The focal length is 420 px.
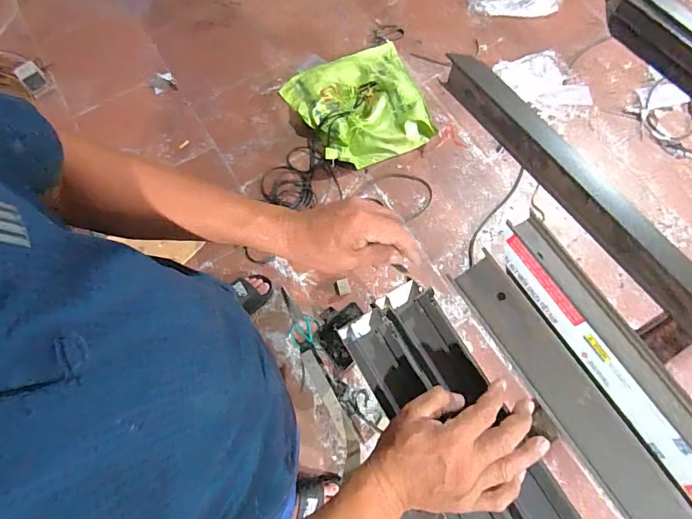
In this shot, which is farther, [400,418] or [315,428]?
[315,428]

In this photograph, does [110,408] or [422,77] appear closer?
[110,408]

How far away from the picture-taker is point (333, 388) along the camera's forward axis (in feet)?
4.200

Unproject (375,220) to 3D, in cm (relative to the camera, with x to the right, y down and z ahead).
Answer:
(2.9, -3.9, 42.2)

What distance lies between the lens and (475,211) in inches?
58.22

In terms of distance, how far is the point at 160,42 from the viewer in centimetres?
169.3

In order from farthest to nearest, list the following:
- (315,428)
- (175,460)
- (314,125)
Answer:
1. (314,125)
2. (315,428)
3. (175,460)

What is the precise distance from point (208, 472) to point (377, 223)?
0.848ft

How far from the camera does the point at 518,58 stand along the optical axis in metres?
1.685

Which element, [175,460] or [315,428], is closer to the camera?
[175,460]

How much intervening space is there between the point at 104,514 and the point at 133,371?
82 millimetres

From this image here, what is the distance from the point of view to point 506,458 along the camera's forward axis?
0.397m

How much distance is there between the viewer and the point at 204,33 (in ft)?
5.748

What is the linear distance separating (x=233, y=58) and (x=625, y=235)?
166.3 centimetres

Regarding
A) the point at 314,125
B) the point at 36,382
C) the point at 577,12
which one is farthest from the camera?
the point at 577,12

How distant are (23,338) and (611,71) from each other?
78.07 inches

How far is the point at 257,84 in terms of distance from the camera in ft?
5.401

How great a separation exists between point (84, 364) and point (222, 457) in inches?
5.65

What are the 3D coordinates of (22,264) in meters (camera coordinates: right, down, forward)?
(-0.184, 0.003, 0.242)

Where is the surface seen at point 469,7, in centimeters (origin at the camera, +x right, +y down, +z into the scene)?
(51.4, -105.3, 177.3)

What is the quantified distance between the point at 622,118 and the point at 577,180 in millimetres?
1373

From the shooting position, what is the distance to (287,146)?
59.84 inches

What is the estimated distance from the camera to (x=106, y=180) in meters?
0.395
